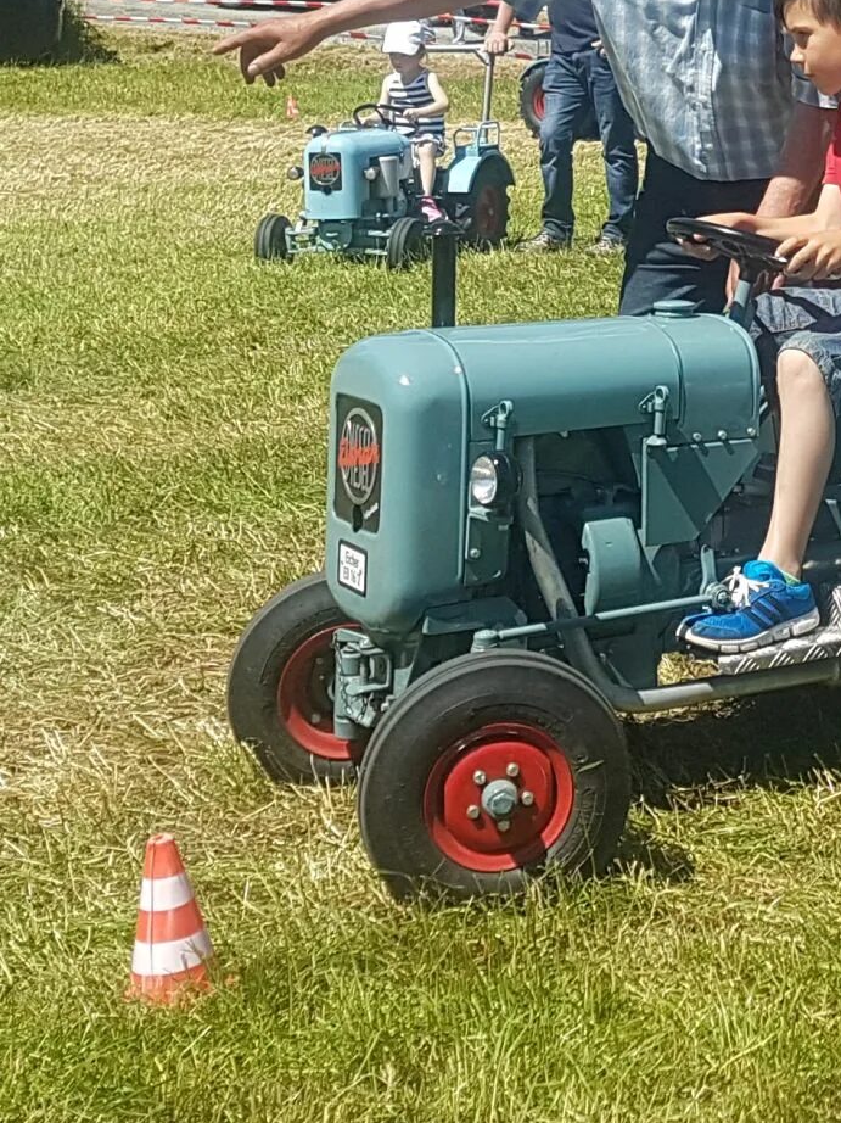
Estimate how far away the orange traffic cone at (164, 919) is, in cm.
344.1
